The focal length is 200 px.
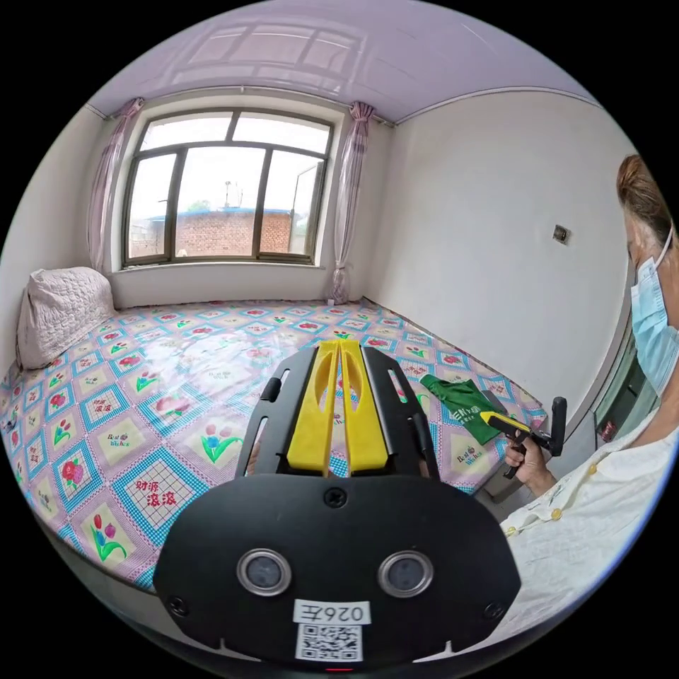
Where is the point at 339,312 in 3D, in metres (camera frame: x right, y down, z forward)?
(-0.020, -0.323, 1.937)

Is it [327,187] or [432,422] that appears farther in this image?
[327,187]

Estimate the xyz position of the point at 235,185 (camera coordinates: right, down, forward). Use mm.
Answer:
(-1098, -1655, 1480)

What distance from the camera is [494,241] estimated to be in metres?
0.984

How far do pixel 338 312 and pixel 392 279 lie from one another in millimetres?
655

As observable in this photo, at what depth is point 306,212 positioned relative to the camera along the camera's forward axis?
6.443ft

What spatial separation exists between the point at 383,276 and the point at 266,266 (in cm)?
123.9

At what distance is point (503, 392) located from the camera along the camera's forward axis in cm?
94.8

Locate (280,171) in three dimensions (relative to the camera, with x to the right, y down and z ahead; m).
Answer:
(-0.661, -1.893, 1.607)

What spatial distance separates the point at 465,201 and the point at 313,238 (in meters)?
1.600

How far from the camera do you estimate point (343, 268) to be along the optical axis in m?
2.059

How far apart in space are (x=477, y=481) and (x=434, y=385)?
512mm

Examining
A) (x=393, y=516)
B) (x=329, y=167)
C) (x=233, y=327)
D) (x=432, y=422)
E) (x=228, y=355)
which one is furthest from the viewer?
(x=329, y=167)

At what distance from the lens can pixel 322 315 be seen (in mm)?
1796

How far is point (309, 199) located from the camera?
74.52 inches

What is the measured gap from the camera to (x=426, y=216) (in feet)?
4.679

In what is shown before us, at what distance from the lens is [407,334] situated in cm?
160.7

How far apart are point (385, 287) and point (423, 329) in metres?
0.682

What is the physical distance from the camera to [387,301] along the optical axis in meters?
2.069

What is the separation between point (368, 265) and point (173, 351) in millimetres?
2077

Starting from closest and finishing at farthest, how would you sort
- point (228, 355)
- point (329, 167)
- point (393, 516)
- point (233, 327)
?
point (393, 516)
point (228, 355)
point (233, 327)
point (329, 167)

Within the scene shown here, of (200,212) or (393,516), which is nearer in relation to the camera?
(393,516)

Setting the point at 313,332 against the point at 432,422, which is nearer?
the point at 432,422
